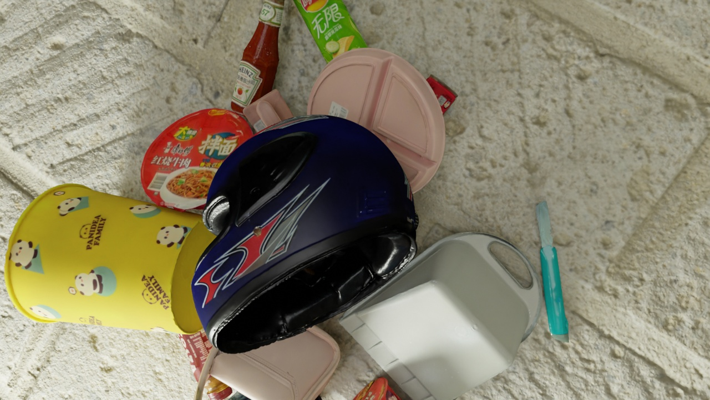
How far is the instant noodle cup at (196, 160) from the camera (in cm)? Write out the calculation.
Edges: (222, 109), (157, 205)
Real span across the line of sight ≈ 18.8 cm
Span in the image = √((222 − 157)² + (205 − 109)²) = 116 px
Focal length ≈ 510 px
Depth = focal length × real span / span in the image = 510 × 18.8 / 116 = 82.7 cm
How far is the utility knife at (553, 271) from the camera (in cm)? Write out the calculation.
Edges: (539, 203), (560, 341)
Real span across the line of sight ≈ 20.9 cm
Span in the image = √((560 − 539)² + (341 − 203)²) = 140 px
Depth = focal length × real span / span in the image = 510 × 20.9 / 140 = 76.1 cm
